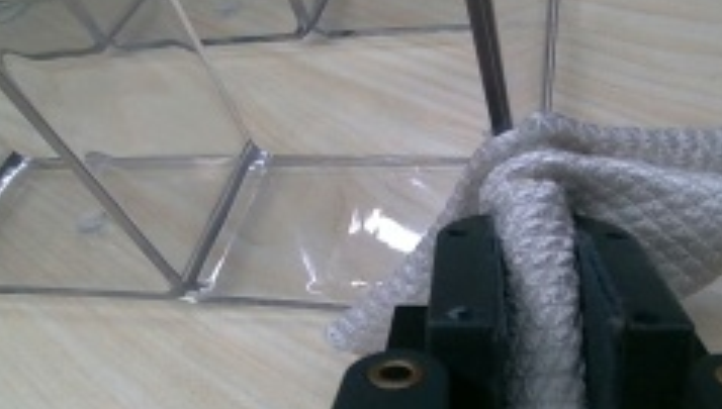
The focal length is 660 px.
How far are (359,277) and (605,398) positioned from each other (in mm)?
89

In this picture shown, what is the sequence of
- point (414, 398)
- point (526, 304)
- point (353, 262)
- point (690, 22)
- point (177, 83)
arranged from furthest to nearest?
point (177, 83)
point (690, 22)
point (353, 262)
point (526, 304)
point (414, 398)

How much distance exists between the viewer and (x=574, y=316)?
83 mm

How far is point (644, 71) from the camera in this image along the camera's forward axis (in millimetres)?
173

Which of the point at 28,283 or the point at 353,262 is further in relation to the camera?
the point at 28,283

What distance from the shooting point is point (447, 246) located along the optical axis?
0.303 ft

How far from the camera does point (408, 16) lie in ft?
0.724

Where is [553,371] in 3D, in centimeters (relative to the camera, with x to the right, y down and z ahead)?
(2.4, 2.1, 8.0)

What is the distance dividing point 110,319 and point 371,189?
0.233ft

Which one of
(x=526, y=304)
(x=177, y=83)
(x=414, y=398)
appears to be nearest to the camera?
(x=414, y=398)

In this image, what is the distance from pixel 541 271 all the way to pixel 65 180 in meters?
0.167

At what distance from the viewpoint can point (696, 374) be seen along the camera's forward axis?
0.063 metres

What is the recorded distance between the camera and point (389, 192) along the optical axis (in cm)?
17.1

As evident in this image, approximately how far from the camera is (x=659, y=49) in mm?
177

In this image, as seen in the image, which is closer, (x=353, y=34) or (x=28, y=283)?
(x=28, y=283)

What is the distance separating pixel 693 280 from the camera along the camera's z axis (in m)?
0.115

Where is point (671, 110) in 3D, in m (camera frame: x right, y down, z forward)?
(0.080, -0.024, 0.161)

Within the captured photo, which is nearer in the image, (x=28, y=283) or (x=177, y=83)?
(x=28, y=283)

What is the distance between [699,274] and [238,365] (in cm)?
9.8

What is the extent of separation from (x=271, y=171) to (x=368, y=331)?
72 millimetres

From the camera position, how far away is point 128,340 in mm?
163

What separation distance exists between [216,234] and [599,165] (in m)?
0.108

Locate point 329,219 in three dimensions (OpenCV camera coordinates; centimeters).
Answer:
(-0.7, 0.4, 17.1)
